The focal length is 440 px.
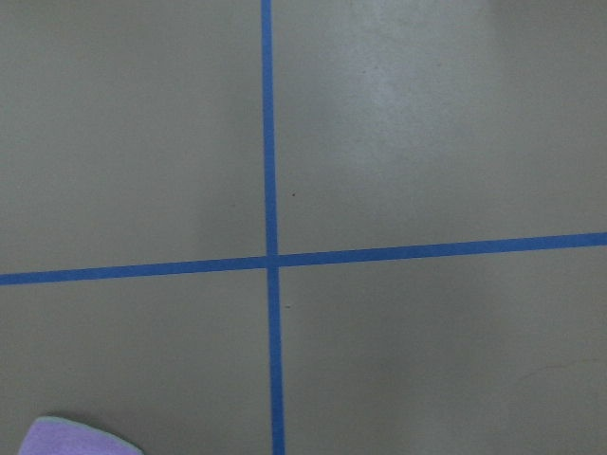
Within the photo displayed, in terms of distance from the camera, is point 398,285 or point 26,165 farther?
point 26,165

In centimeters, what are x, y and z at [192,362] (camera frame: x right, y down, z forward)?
(-9.3, 11.3, 36.2)

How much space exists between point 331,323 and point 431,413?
0.324 ft

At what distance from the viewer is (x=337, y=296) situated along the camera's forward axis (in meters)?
0.356

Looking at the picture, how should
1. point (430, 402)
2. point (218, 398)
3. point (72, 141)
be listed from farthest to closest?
point (72, 141) → point (218, 398) → point (430, 402)

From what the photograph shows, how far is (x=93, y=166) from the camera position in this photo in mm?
413

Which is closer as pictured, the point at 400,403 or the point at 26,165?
the point at 400,403

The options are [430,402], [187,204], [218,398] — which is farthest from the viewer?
[187,204]

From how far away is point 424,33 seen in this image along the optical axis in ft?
1.296

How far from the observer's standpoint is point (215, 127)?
404mm

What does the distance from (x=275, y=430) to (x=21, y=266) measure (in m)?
0.274

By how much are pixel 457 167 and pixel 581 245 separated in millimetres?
112

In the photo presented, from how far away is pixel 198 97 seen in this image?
1.355ft

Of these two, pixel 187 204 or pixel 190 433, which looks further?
pixel 187 204

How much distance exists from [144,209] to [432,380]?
28.2 cm

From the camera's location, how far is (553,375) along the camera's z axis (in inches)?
12.68

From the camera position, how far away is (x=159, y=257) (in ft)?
1.263

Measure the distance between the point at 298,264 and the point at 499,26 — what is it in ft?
0.903

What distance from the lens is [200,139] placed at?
40.4cm

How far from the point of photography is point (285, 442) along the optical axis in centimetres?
33.9

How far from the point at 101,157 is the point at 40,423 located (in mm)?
234

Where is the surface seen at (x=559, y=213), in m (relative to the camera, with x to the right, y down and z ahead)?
(0.201, -0.010, 0.346)

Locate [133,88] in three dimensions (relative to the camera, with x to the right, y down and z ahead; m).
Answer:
(-0.166, -0.133, 0.425)
